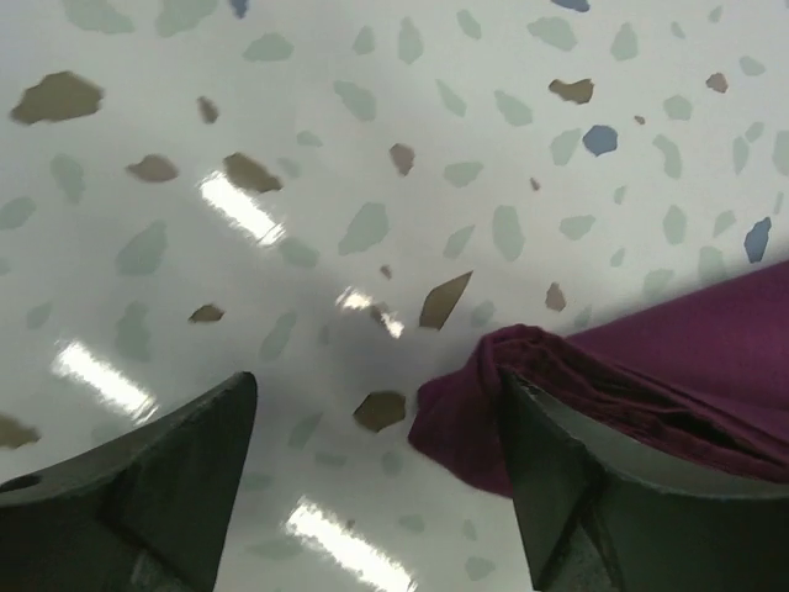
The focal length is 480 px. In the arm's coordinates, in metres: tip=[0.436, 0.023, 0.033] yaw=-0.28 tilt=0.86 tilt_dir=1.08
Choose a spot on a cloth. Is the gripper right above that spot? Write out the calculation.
Cloth: pixel (686, 375)
Where the gripper would land: (365, 370)
Offset right in the image: about 0.124 m
Offset up in the image: about -0.006 m
Image right, in the arm's axes = (cos(yaw), sin(yaw)) = (cos(-0.28), sin(-0.28)) = (0.961, -0.276)
Image up, in the arm's axes = (-sin(yaw), cos(yaw)) = (0.276, 0.961)
Move = offset right * image right + offset up * image up = 0.124 * (0.961, -0.276) + (-0.006) * (0.276, 0.961) = (0.118, -0.040) m
Target = tip + move = (0.436, 0.023) + (0.118, -0.040) = (0.554, -0.017) m
Length of the move = sqrt(0.118^2 + (-0.040)^2) = 0.125 m
Lined up (within 0.02 m)? 0.125 >= 0.02, so no
